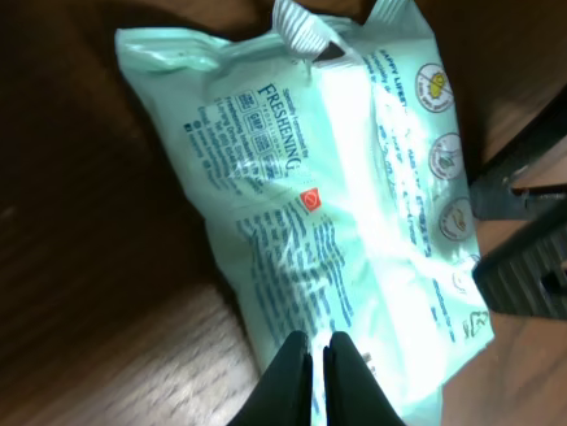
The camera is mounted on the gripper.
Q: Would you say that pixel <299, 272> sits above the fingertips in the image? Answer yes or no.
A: yes
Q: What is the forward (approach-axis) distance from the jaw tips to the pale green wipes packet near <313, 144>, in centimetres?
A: 2.5
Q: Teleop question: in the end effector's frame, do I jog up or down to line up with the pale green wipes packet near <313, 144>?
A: up
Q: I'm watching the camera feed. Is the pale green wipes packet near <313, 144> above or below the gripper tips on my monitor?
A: above
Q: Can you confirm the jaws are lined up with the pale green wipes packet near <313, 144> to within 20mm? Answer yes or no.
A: no
